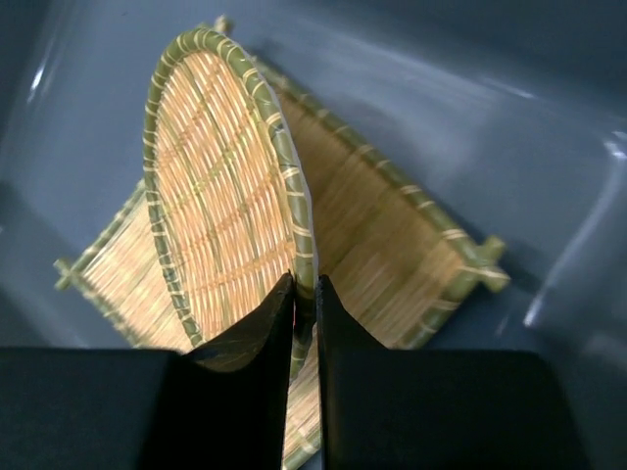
### Locate a square mat and estimate the distance from the camera (m).
column 392, row 246, 0.188 m

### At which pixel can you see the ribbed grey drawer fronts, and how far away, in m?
I can't spot any ribbed grey drawer fronts.

